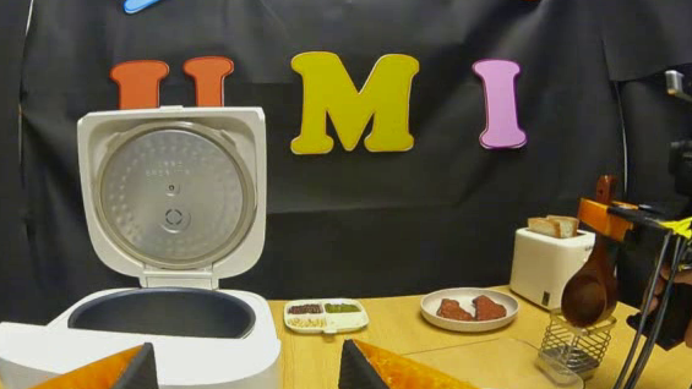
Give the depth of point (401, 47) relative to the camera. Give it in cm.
103.3
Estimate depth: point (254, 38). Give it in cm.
94.9
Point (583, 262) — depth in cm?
65.7
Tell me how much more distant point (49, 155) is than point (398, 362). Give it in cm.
69.1
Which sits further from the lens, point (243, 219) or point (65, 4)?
point (65, 4)
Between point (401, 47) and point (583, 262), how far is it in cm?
78.5
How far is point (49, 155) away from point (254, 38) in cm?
67.5
